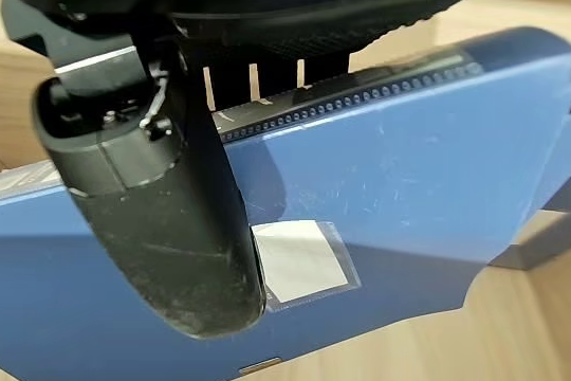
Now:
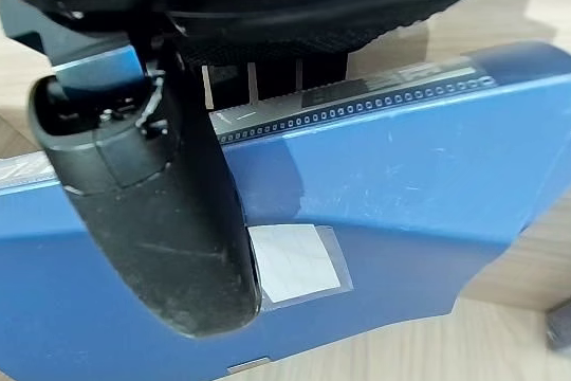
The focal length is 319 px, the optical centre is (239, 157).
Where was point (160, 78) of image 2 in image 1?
on the gripper
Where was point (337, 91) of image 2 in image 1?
on the gripper
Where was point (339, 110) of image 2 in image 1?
moved
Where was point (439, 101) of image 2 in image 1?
moved
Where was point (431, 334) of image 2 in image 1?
hidden
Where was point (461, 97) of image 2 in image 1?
moved
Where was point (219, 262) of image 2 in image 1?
on the gripper
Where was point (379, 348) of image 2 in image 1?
hidden
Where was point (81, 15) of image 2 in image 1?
on the gripper
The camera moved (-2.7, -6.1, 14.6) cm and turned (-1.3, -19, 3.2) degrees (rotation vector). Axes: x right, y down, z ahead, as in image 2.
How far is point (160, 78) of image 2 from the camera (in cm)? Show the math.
In image 1: it moves with the camera, so can't triangulate
Estimated depth ≈ 6.0 cm
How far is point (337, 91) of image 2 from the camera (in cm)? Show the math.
In image 1: it moves with the camera, so can't triangulate
Estimated depth ≈ 9.6 cm
